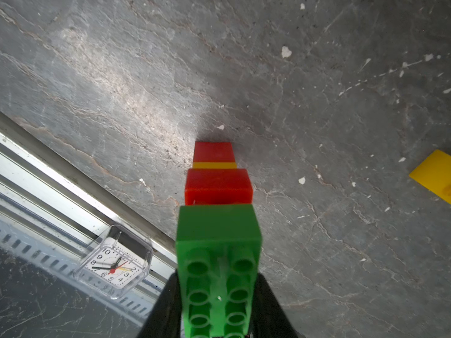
A gripper closing on the clock @ (113,268) needs an opening of about 57 mm.
From the camera's viewpoint, the farther of the green brick @ (218,233) and the clock @ (113,268) is the clock.
A string stretched from the clock @ (113,268) to the green brick @ (218,233) would measure 195 mm.
